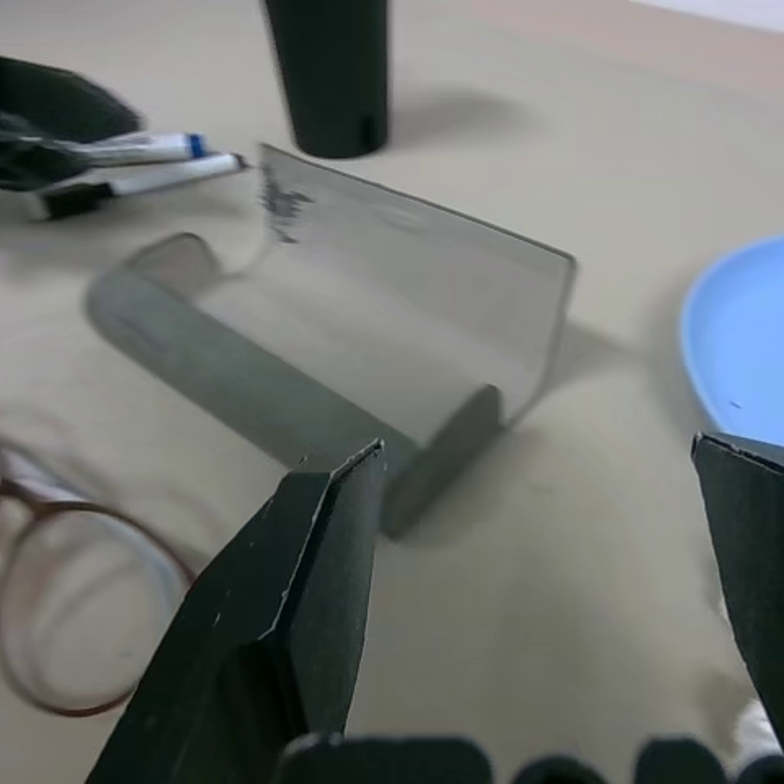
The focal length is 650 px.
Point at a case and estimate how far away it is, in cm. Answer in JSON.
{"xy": [342, 309], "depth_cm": 25.1}
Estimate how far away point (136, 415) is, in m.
0.21
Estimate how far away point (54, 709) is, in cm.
14.8
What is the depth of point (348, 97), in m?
0.32
